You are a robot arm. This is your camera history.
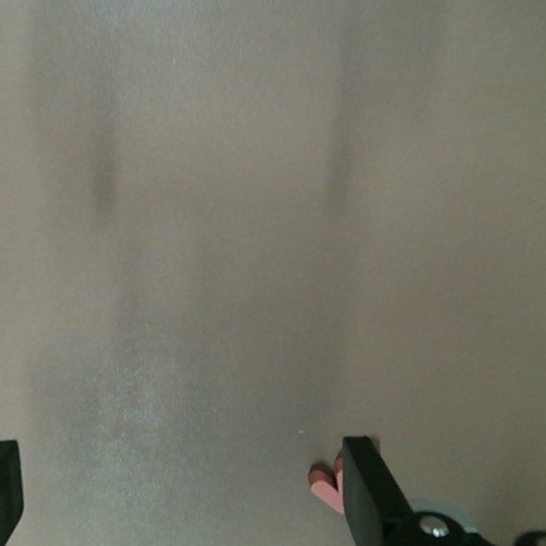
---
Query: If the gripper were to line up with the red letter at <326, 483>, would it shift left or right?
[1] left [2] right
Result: 2
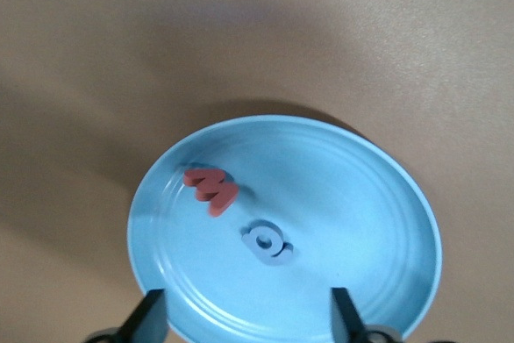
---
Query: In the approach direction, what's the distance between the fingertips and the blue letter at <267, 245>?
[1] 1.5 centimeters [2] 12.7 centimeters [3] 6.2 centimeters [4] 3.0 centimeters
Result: 3
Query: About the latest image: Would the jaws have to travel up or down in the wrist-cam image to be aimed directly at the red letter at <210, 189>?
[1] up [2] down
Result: 1
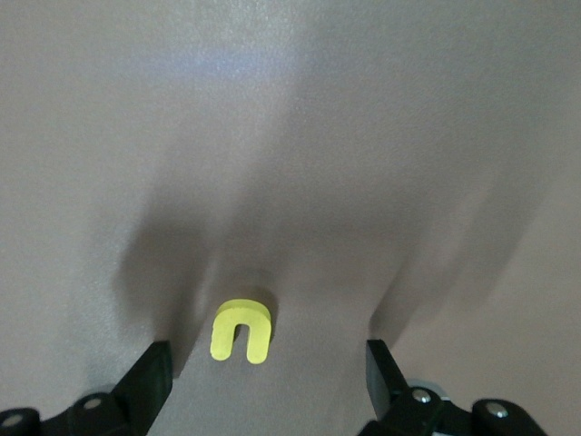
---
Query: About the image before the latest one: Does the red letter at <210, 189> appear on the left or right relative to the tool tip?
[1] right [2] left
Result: 2
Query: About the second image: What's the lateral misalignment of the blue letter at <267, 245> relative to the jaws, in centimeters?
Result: Right by 0.9 centimeters
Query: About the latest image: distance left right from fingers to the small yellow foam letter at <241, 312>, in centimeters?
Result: Left by 0.9 centimeters
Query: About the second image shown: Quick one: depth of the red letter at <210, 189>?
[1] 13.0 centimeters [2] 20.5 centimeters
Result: 2
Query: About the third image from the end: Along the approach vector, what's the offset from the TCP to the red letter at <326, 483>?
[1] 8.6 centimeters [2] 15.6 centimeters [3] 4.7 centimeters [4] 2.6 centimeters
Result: 1
